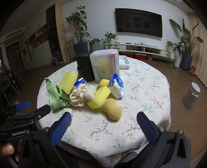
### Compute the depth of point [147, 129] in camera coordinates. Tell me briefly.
Approximately 72 millimetres.

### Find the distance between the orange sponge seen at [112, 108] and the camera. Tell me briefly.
The depth is 181 millimetres.

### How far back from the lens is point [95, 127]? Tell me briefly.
Estimated at 174 millimetres.

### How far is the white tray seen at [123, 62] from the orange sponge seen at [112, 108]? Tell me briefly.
roughly 410 millimetres

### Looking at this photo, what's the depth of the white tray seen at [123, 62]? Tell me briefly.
Looks like 499 millimetres.

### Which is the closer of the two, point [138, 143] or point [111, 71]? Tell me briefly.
Point [138, 143] is closest.

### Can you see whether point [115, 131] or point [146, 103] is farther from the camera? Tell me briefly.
My answer is point [146, 103].

